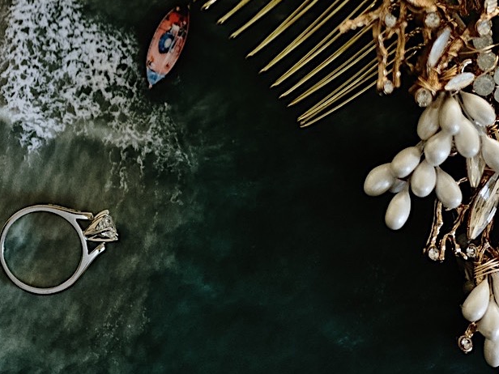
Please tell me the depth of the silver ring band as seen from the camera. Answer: It's about 238 mm away.
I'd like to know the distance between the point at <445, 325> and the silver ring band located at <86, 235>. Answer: ~88 mm
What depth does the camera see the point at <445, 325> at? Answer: 242 mm or so.
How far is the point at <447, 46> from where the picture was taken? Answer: 217 mm or so.
